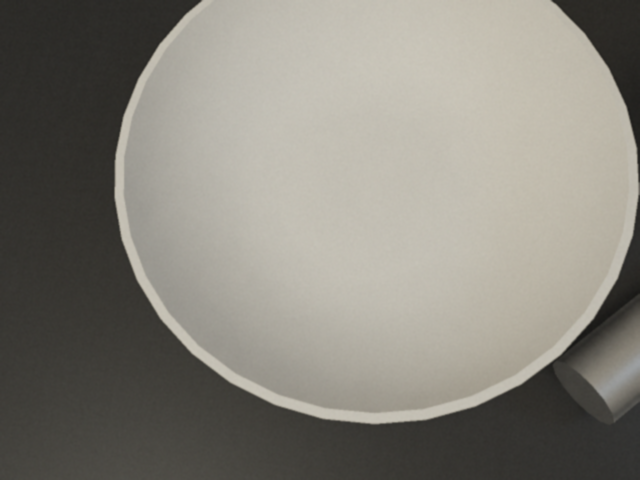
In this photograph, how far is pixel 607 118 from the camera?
0.677 feet

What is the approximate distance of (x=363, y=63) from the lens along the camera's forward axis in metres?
0.25

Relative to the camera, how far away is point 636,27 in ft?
0.85

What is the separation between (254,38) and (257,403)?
0.14 meters

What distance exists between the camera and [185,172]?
23.0 centimetres

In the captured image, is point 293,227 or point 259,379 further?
point 293,227

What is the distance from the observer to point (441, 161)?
243 mm

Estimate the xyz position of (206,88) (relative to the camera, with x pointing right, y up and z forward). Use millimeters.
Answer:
(-45, 60, 236)

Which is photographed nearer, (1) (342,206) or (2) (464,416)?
(2) (464,416)

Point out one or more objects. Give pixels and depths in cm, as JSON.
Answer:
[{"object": "bowl", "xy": [376, 197], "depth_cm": 24.1}]

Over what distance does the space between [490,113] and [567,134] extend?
33 mm

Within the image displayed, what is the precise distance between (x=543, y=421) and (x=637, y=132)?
12.6 cm

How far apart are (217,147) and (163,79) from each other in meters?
0.03

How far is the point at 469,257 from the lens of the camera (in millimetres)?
231

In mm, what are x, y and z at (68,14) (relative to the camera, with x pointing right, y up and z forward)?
(-118, 106, 278)

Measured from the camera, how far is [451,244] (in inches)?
9.18

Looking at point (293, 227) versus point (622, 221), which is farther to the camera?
point (293, 227)

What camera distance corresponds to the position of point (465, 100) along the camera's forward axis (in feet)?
0.80
